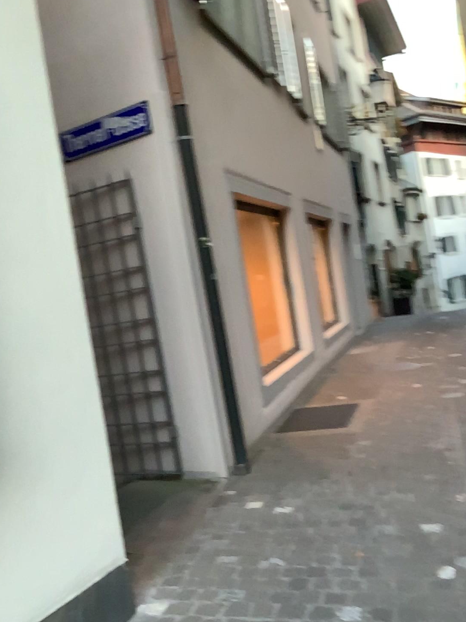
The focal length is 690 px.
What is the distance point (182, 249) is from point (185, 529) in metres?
1.79

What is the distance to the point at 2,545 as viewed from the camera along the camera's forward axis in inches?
88.8

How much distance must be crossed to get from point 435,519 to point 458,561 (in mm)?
469

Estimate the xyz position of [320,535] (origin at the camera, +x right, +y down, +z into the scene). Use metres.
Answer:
(0.44, 1.12, 3.42)

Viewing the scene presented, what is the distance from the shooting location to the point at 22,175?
8.38 ft

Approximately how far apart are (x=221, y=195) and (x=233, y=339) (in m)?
1.01

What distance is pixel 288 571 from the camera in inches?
120

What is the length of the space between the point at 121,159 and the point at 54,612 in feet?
10.6

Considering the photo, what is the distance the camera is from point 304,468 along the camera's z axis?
4.61m

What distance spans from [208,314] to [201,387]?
50 cm

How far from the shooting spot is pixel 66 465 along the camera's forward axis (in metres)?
2.57

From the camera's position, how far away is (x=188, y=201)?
4553 mm

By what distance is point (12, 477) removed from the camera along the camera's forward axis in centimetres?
233

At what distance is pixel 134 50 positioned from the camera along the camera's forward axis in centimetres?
470

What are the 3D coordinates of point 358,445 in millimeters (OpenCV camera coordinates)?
(900, 962, 4911)

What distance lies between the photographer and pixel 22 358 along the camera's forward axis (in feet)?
8.00

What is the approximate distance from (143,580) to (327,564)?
2.75 ft

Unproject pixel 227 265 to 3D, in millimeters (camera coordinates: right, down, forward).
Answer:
(-39, -313, 4775)
